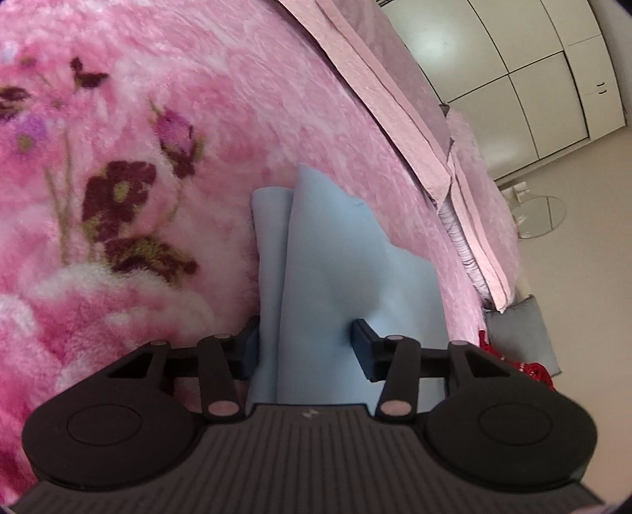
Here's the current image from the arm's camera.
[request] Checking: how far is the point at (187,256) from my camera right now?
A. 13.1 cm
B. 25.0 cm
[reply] A.
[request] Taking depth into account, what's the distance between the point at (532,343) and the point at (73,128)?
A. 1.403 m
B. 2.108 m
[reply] A.
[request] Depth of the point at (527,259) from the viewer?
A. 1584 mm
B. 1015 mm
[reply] A.
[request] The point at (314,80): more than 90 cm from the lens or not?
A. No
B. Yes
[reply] A.
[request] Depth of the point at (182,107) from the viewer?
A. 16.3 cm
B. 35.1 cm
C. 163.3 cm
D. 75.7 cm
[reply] A.
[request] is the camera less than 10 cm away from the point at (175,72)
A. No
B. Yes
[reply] A.
